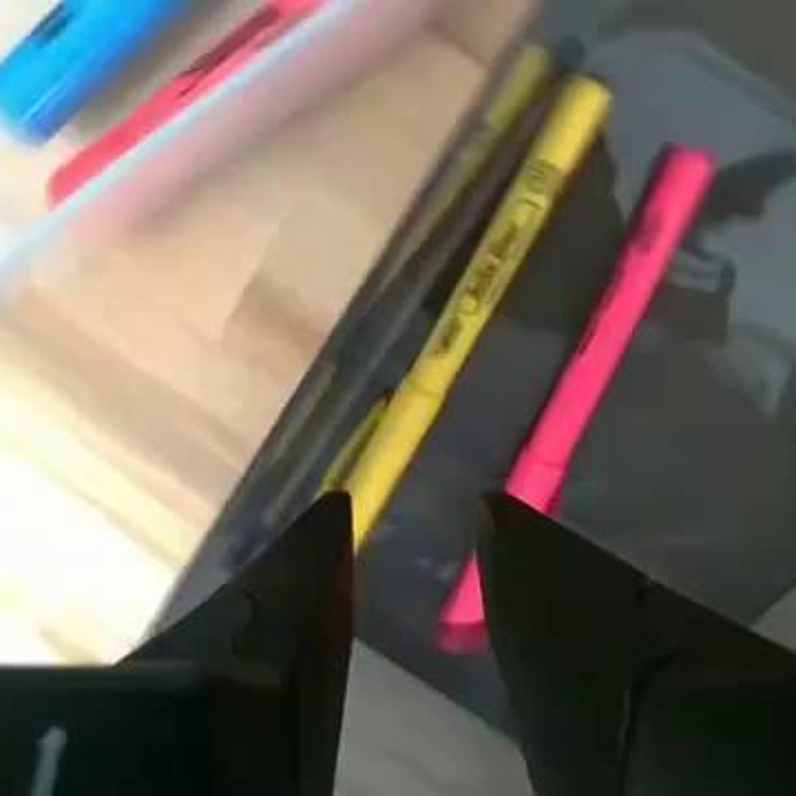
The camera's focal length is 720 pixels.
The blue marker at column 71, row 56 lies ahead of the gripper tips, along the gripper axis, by 7.2 centimetres.
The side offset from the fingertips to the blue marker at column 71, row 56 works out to 7.1 centimetres left.
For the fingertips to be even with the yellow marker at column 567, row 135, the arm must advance 6.8 centimetres.
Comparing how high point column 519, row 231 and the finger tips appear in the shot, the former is higher.
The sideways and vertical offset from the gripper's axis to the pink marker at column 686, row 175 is 6.1 centimetres right and 4.9 centimetres up.
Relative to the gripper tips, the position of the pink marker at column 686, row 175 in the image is higher.
